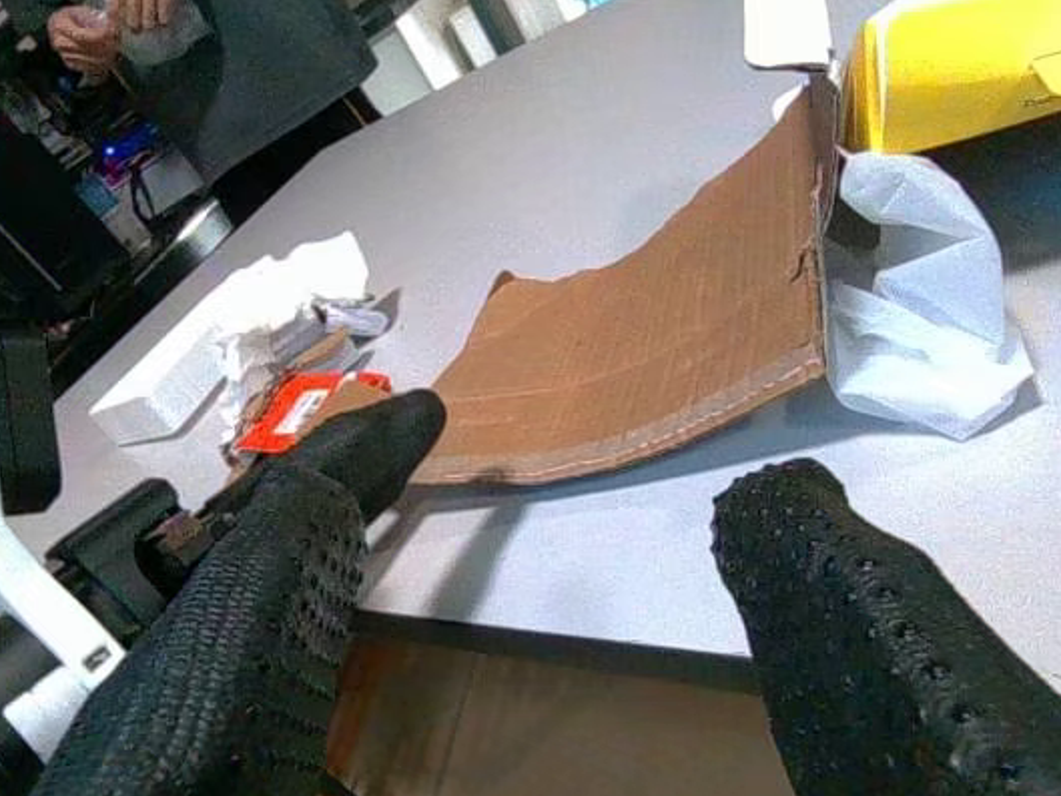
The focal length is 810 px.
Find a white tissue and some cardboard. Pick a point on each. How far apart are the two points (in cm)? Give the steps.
White tissue: at (925, 349), depth ≈ 19.2 cm
Cardboard: at (588, 373), depth ≈ 28.1 cm
Offset in the image plane ≈ 6.9 cm
Depth offset = 28.1 − 19.2 = 8.9 cm
Distance = √(offset in the image plane² + depth offset²) = √(6.9² + 8.9²) = 11.3 cm
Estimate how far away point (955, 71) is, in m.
0.178
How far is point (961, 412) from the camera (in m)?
0.180
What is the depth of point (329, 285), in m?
0.437
